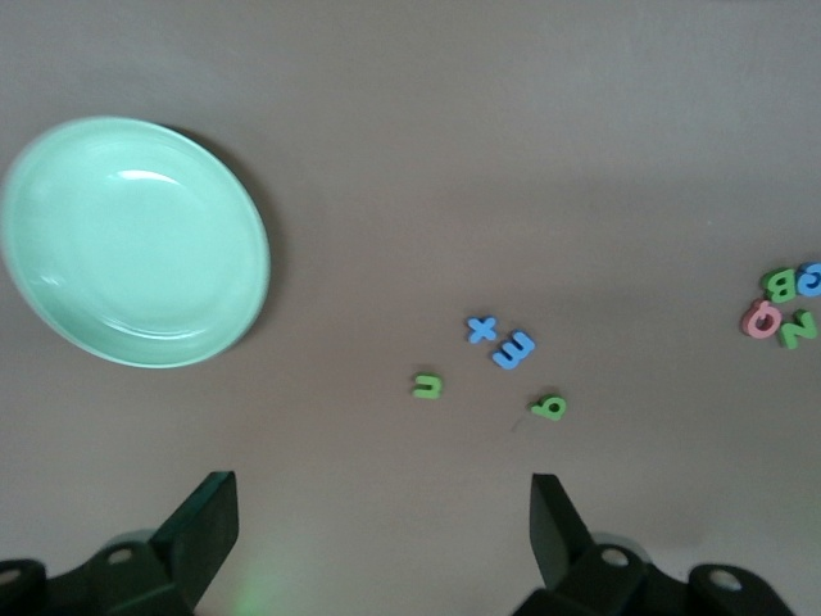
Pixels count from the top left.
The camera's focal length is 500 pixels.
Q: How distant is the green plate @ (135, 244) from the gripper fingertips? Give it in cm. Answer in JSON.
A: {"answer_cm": 34.8}
